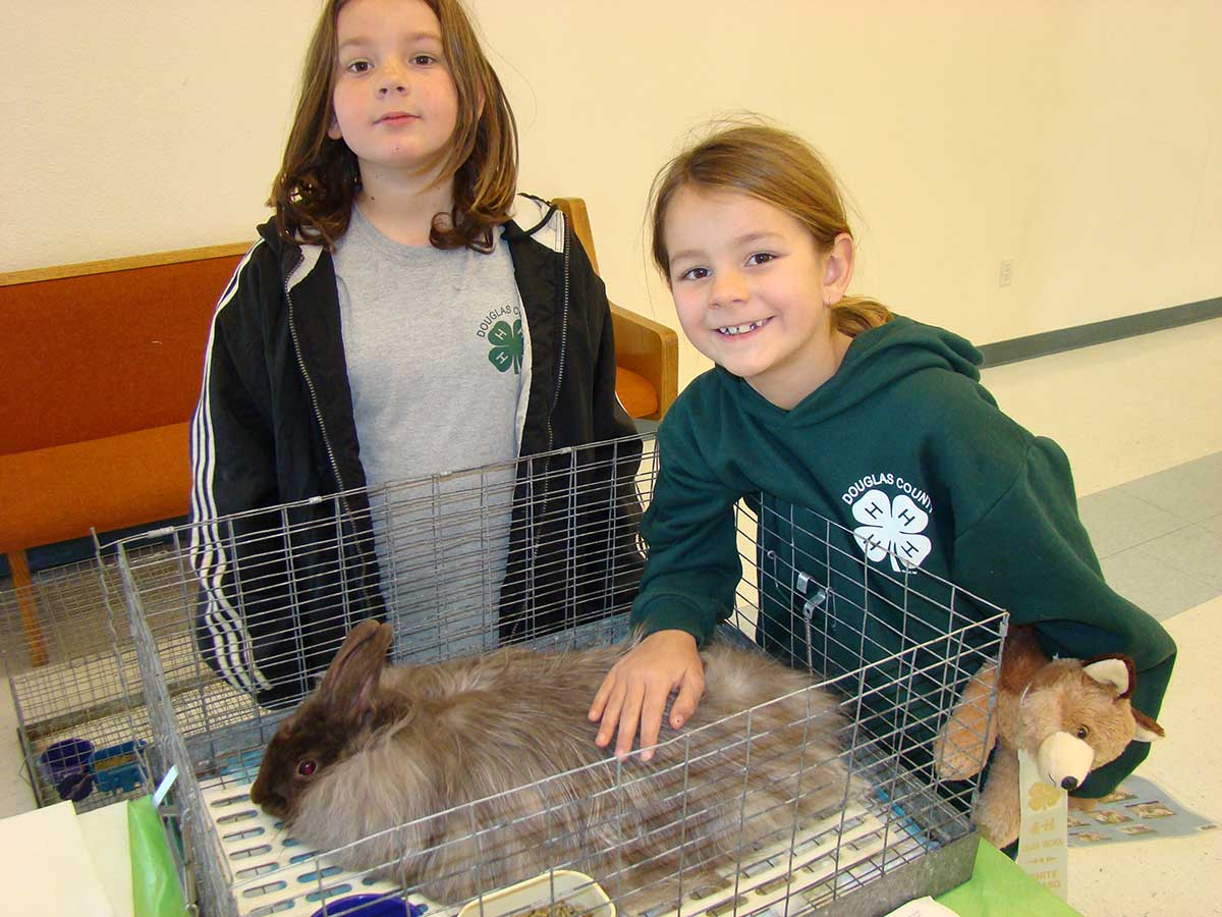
Query: For the black zip-up jacket at (314, 457) and the smiling girl at (838, 463), which is farther from the camera?
Result: black zip-up jacket
Query: Determine the physical width of the black zip-up jacket at (314, 457). Use m. Number only.
Result: 0.42
Query: Is the plush fox toy at (1040, 725) more than 0.085 m in width? (Y/N)
Result: Y
